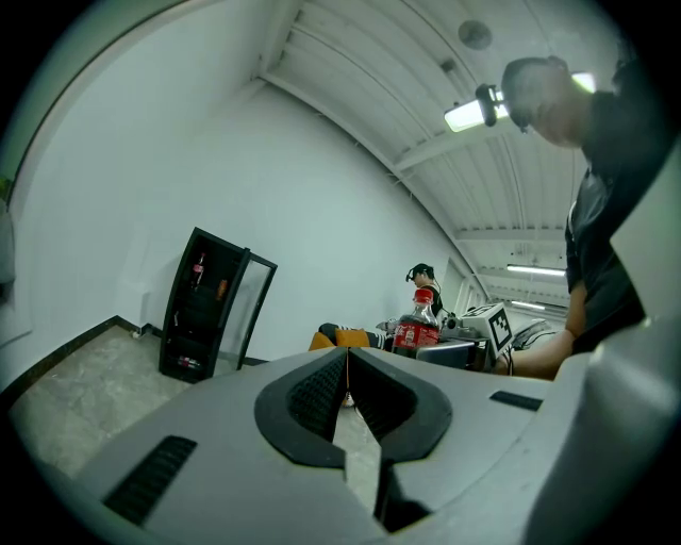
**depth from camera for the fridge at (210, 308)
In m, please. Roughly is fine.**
The camera is 1.0m from the fridge at (210, 308).

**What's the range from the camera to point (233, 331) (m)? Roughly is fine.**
I'd estimate 1.2m.

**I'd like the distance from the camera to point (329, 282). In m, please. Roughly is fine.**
Approximately 1.7m.

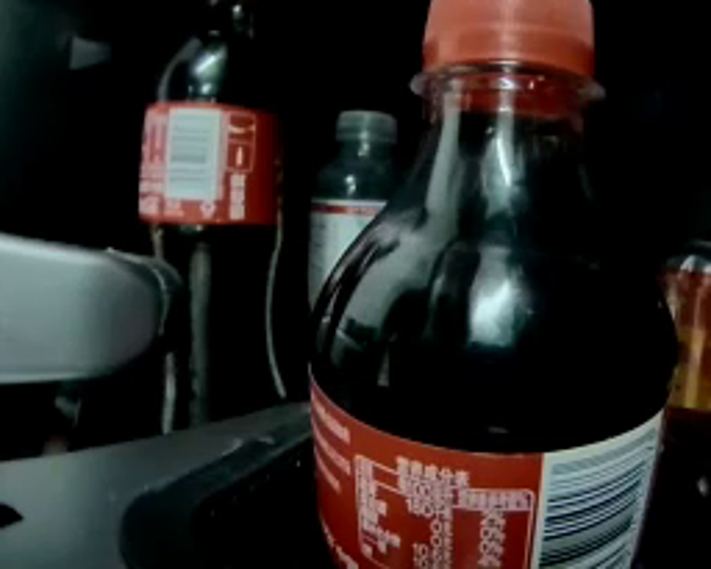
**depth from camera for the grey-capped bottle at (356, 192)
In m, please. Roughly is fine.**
The camera is 0.2m from the grey-capped bottle at (356, 192).

